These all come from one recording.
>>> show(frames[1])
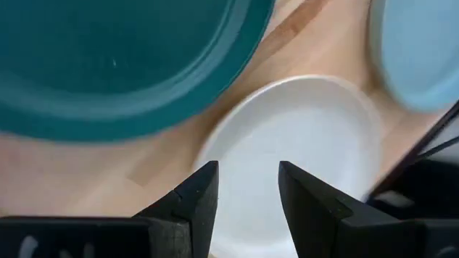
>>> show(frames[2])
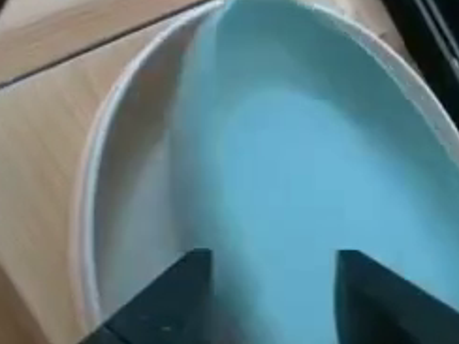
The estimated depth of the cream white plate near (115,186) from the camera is 7 in.
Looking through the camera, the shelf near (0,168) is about 7 in away.
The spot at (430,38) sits 15 in from the camera.
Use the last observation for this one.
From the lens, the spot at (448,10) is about 16 in away.
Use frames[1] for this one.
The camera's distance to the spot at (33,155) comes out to 6 in.
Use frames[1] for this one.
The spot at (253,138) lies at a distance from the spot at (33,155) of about 6 in.
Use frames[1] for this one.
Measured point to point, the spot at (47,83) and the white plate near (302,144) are 8 in apart.
